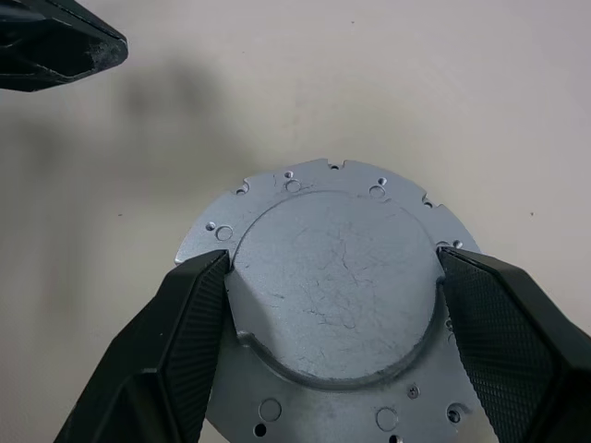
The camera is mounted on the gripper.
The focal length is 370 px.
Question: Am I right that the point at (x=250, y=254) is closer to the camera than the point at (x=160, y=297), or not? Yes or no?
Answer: no

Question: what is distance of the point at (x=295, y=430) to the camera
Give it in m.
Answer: approx. 0.079 m

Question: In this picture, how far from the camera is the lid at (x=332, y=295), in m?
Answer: approx. 0.092 m

